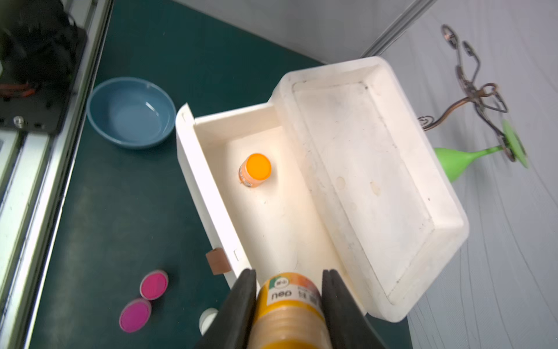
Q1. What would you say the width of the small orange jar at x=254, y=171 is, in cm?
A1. About 4 cm

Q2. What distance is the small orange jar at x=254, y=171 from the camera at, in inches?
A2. About 9 in

